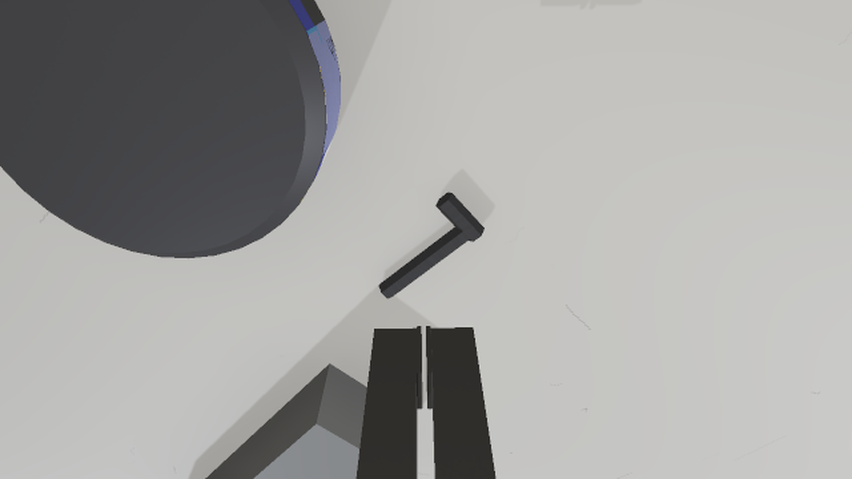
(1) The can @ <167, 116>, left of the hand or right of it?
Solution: left
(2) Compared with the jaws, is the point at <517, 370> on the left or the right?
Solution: right
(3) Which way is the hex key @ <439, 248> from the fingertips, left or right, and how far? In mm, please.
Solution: 6 to the right
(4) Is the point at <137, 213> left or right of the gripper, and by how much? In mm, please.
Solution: 72 to the left
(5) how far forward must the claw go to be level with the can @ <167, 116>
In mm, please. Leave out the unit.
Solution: 18
